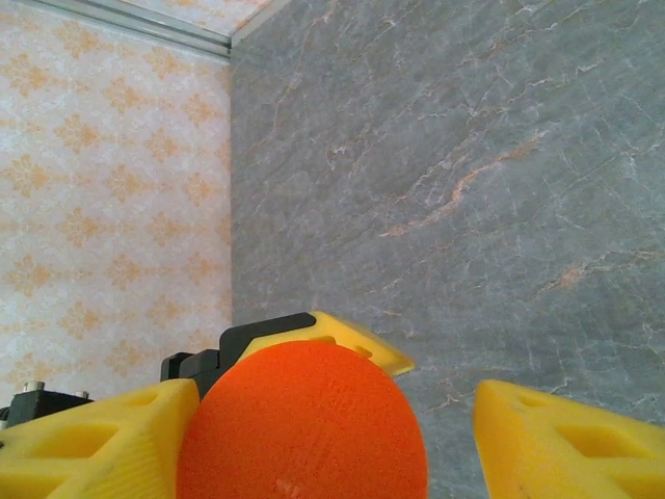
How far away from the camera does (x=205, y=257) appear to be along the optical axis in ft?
2.442

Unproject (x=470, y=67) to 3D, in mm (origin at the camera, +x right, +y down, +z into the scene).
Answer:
(112, -150, 338)

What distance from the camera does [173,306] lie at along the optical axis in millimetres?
709

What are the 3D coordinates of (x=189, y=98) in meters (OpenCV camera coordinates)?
(-0.262, -0.263, 0.720)

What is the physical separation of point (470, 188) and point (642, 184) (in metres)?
0.120

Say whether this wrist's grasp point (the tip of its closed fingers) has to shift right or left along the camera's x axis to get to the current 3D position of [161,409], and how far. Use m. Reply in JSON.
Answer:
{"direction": "left", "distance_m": 0.033}

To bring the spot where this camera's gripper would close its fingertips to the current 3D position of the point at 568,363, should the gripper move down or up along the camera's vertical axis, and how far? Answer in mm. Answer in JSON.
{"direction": "down", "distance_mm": 47}

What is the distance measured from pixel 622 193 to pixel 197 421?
282mm

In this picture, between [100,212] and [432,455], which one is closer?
[432,455]

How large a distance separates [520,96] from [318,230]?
0.274 meters

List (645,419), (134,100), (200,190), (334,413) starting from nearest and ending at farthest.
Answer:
(334,413) → (645,419) → (134,100) → (200,190)

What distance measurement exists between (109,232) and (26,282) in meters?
0.130

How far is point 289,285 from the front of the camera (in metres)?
0.557

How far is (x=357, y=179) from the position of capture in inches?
17.62

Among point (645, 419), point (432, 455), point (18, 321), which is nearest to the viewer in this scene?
point (645, 419)

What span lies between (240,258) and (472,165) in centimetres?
43.9

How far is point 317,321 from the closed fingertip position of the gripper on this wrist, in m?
0.059

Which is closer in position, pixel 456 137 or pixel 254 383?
pixel 254 383

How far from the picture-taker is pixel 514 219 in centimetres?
31.1

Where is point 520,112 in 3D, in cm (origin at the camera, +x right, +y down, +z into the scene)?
(13.9, -10.1, 30.6)

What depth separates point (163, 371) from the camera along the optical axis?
0.567 ft

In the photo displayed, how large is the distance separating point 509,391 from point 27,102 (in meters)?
0.722

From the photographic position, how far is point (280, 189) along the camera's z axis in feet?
1.877

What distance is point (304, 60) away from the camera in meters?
0.522

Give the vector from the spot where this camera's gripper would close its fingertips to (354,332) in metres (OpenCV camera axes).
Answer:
(0.006, -0.004, 0.053)

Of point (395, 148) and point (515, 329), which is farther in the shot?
point (395, 148)

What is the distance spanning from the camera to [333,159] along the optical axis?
18.94 inches
